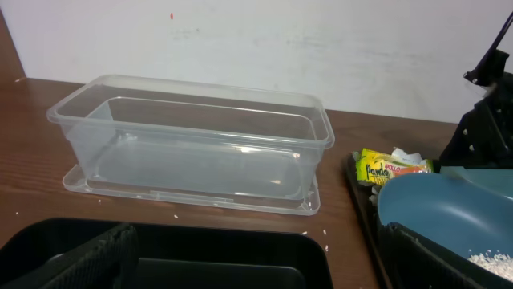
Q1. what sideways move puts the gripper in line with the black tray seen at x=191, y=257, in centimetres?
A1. Should be 6.5cm left.

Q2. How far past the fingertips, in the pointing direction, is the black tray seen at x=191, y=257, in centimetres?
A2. Close to 11.0cm.

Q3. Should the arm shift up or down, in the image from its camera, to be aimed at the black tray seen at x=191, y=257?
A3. Needs to go down.

